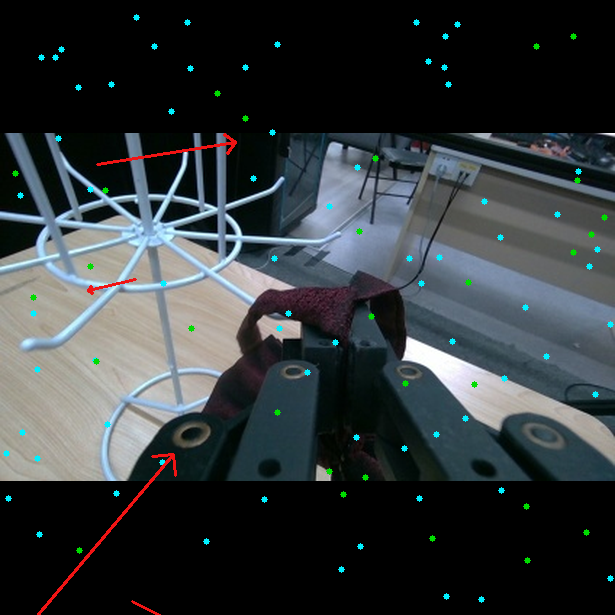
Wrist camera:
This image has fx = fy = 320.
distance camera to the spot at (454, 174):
1189 millimetres.
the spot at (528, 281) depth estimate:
1866 millimetres.
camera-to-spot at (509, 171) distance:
1115 millimetres.
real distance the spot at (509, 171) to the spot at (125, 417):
1348 millimetres.
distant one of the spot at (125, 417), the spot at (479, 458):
The spot at (125, 417).
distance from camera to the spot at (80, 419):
292 millimetres.
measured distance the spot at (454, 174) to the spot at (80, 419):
1330 millimetres.
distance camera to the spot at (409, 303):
1571 millimetres.
